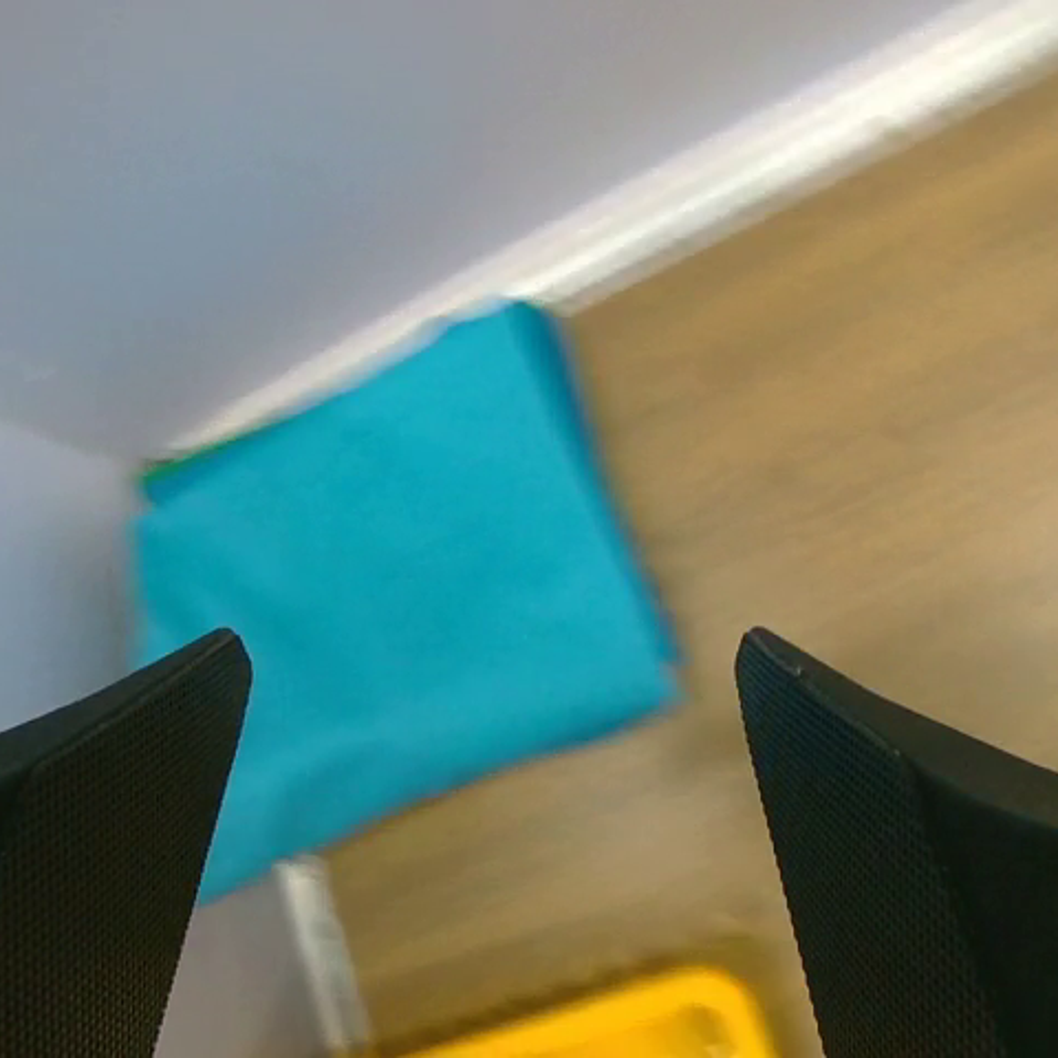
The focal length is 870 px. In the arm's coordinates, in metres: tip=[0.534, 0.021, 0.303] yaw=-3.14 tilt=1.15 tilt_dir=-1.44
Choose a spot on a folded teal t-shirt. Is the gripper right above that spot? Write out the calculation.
Folded teal t-shirt: at (397, 574)
Going straight down, the gripper lands at: (664, 703)
Gap right in the picture: about -0.113 m
Gap up in the picture: about 0.058 m
Picture right, in the arm's axes = (cos(yaw), sin(yaw)) = (cos(-3.14), sin(-3.14)) = (-1.000, -0.002)
Picture up, in the arm's axes = (-sin(yaw), cos(yaw)) = (0.002, -1.000)
Move = gap right * picture right + gap up * picture up = -0.113 * (-1.000, -0.002) + 0.058 * (0.002, -1.000) = (0.113, -0.058) m
Goal = tip + move = (0.534, 0.021) + (0.113, -0.058) = (0.647, -0.037) m
Distance to move = sqrt(0.113^2 + (-0.058)^2) = 0.127 m
Lined up (within 0.02 m)? 0.127 >= 0.02, so no
